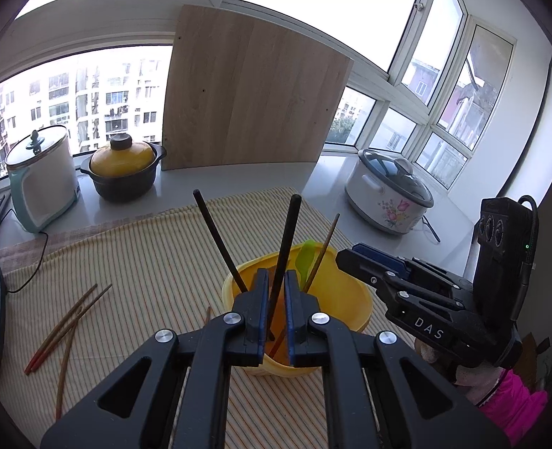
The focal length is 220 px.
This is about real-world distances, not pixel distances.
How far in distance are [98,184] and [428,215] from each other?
118.2 centimetres

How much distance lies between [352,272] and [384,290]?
0.118 feet

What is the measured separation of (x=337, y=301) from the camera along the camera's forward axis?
25.2 centimetres

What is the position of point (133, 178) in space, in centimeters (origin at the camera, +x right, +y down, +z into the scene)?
(-27.1, -8.5, 34.6)

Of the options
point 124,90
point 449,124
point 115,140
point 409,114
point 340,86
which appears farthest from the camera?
point 449,124

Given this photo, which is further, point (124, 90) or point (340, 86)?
point (340, 86)

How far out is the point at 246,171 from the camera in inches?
23.66

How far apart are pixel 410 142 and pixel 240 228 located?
5.468ft

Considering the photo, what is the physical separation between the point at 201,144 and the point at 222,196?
156mm

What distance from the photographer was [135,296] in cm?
26.2

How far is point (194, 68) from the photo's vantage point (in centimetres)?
36.6

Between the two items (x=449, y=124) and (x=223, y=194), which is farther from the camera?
(x=449, y=124)

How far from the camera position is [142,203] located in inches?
15.59

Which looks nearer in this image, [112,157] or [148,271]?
[148,271]

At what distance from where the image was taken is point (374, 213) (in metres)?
0.545

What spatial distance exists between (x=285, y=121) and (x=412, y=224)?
48.1 centimetres

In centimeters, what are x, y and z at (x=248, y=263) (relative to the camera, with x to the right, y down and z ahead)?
(-2.6, 3.7, 20.4)

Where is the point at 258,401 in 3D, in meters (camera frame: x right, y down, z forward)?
(-0.022, 0.227, 0.214)

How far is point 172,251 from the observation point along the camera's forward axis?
340mm

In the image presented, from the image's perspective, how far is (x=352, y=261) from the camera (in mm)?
165

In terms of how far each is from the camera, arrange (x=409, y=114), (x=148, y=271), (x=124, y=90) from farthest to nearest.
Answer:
(x=409, y=114) > (x=124, y=90) > (x=148, y=271)

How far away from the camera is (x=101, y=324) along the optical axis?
0.208 meters

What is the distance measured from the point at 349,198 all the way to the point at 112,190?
59.9 centimetres
